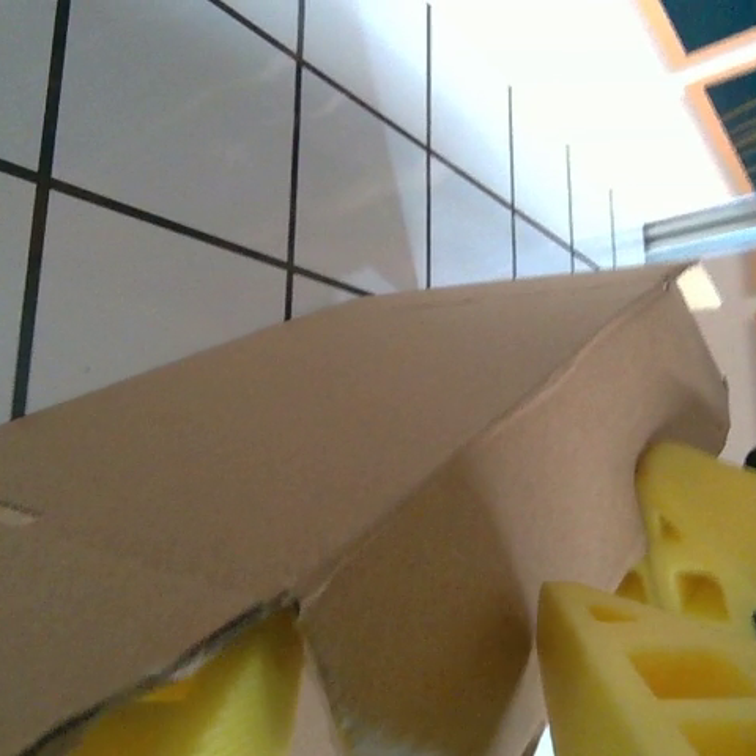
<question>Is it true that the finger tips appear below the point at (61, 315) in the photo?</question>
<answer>Yes.</answer>
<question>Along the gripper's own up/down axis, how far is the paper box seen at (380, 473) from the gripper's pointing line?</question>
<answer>A correction of 20 mm up.</answer>
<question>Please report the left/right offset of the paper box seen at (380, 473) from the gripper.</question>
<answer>It comes to 6 mm to the left.</answer>
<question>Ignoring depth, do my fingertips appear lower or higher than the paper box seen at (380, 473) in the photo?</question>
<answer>In the photo, the fingertips appear lower than the paper box seen at (380, 473).</answer>
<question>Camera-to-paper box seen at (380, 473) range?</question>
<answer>Looks like 91 mm.</answer>
